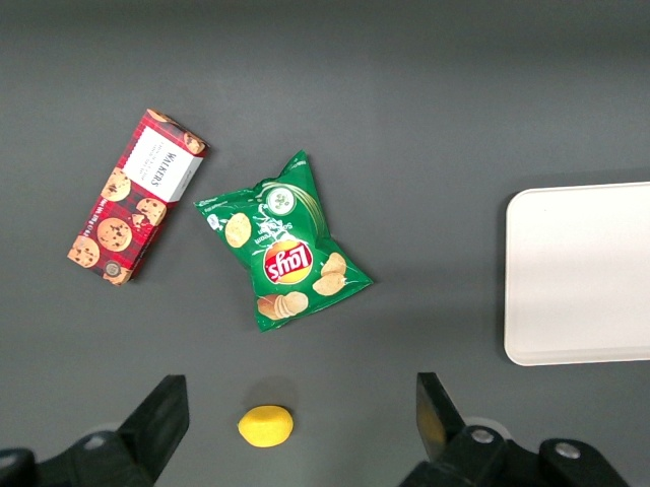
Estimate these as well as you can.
Using depth, how far is the surface at <634, 260> from the surface at <269, 434>, in cm? Format: JSON
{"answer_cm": 57.0}

What distance separates the surface at <634, 260> from the camera, in cm? Format: JSON
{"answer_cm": 54.9}

If I'm looking through this camera, how far away is the surface at <528, 43>, in cm? Format: JSON
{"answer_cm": 50.0}

Say the depth of the surface at <269, 434>. In cm, please. Format: JSON
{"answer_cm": 56.0}

The surface at <43, 444> — depth, in cm? Format: JSON
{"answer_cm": 60.8}

